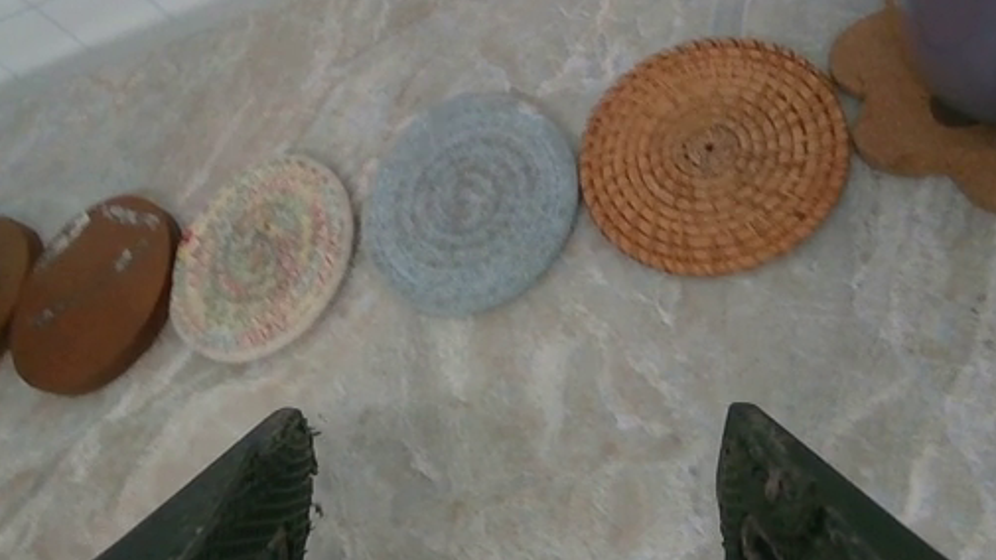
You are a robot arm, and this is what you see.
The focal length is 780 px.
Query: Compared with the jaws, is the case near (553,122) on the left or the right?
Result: not in this picture
Query: Give the pixel coordinates of a blue-grey coaster.
Result: (476,202)
